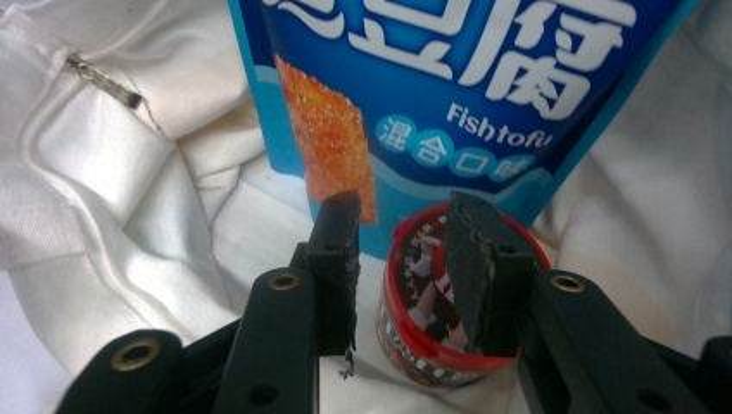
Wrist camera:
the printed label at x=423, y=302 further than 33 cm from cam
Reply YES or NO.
NO
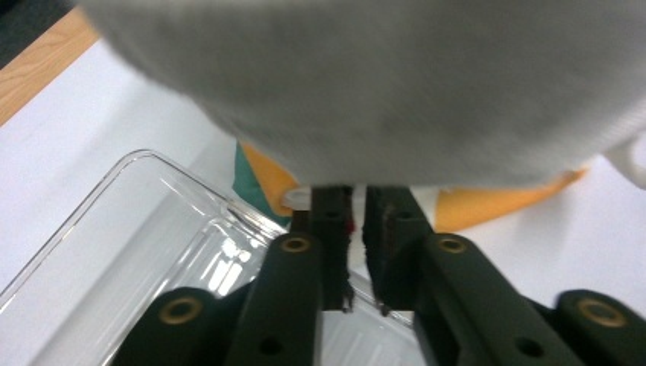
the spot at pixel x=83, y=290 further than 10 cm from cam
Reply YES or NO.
YES
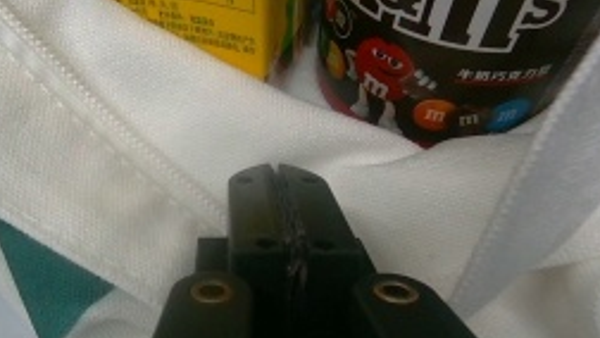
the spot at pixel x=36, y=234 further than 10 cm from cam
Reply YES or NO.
NO
